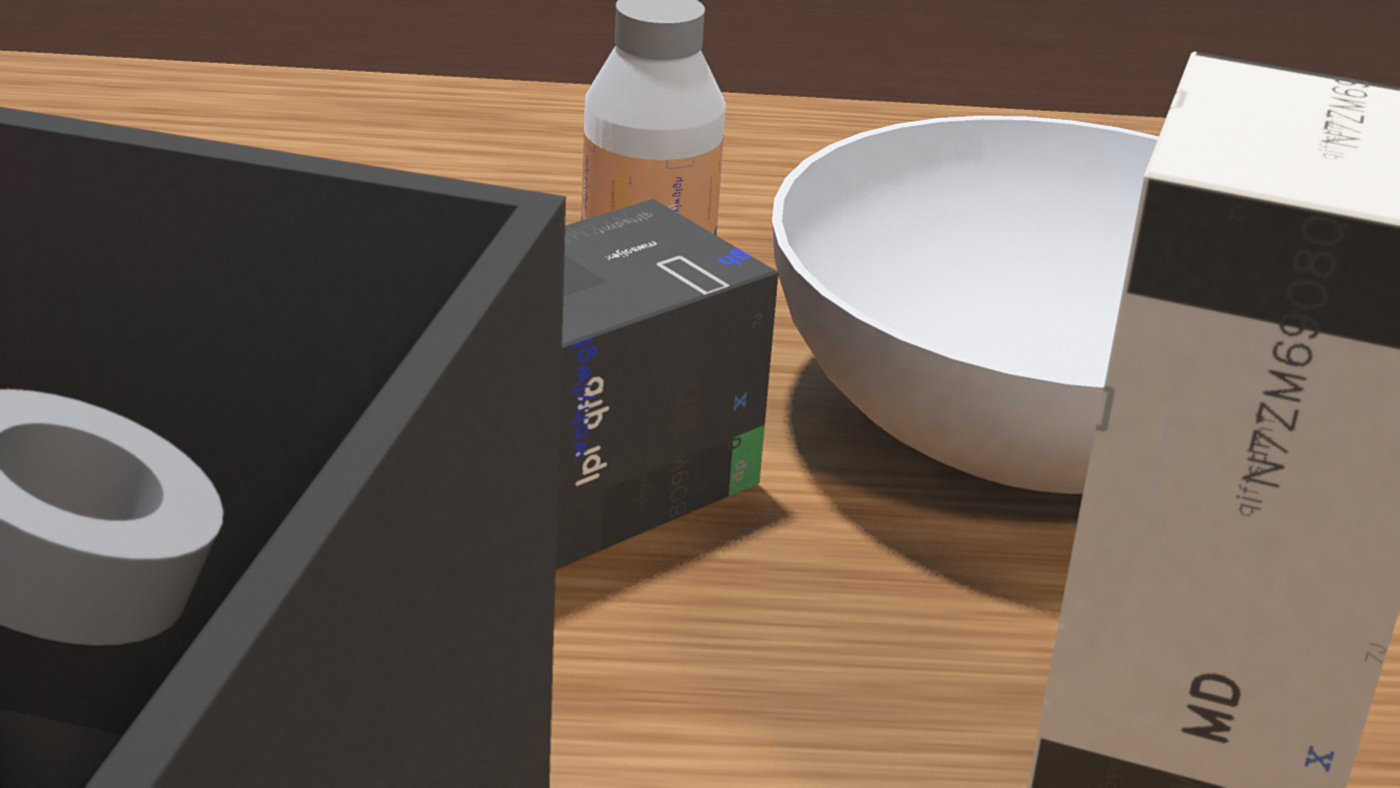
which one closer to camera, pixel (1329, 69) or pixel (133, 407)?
Pixel (133, 407)

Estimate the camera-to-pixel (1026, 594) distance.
~59.0cm

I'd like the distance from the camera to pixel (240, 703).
~28.1cm

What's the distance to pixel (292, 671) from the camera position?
~29.9cm

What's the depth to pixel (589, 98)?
~68.6cm

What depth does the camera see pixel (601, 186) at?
~69.1cm

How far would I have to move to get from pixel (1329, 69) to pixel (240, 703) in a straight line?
~263.0cm

